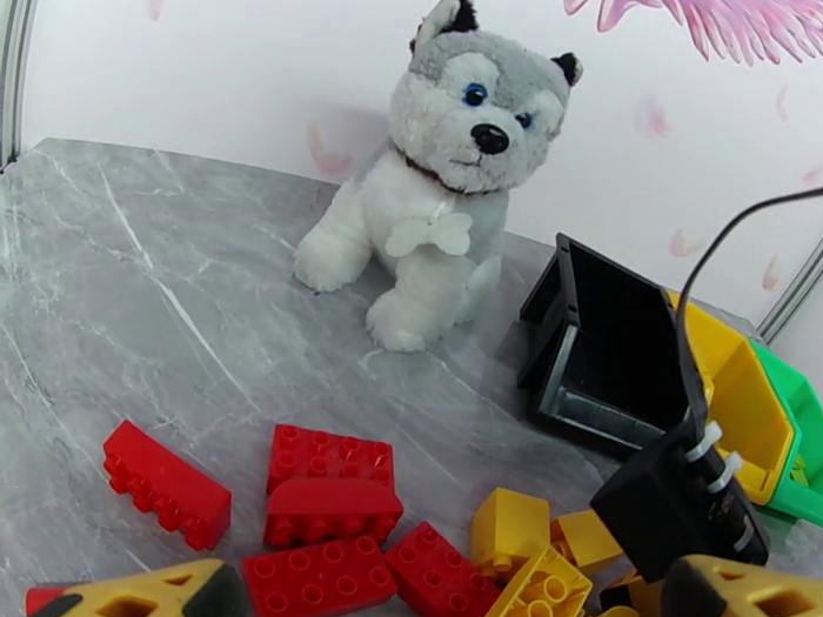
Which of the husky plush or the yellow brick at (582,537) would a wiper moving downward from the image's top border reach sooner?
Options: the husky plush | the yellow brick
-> the husky plush
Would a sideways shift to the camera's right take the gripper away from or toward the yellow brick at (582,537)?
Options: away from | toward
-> toward
